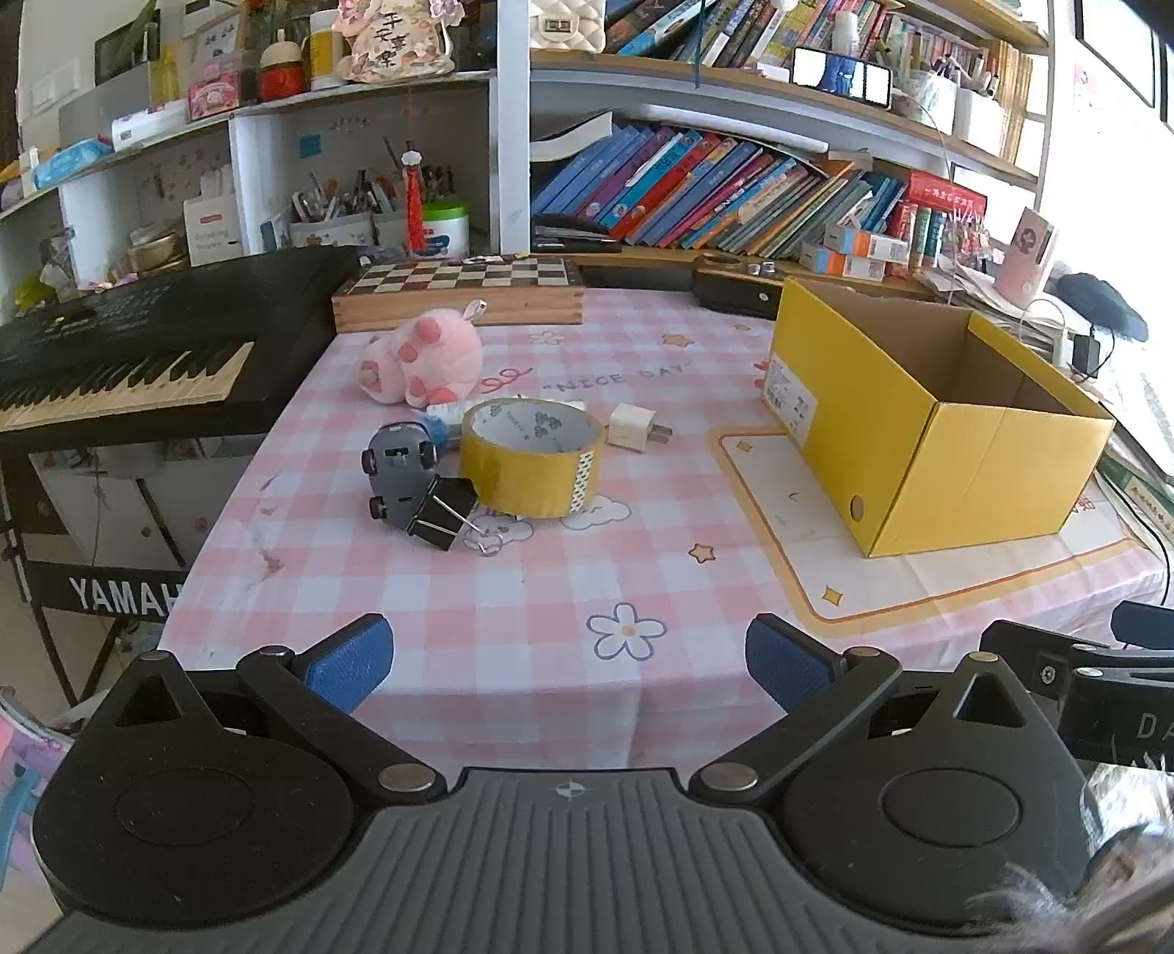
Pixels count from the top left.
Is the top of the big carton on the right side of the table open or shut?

Open

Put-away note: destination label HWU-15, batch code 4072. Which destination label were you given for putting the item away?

The destination label is HWU-15.

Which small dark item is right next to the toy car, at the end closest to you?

The black binder clip

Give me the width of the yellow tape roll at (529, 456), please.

8.4 centimetres

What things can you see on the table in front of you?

I can see a pink plush toy, a roll of tape, a toy car, a binder clip, a white plug adapter, a chessboard box and a yellow cardboard box.

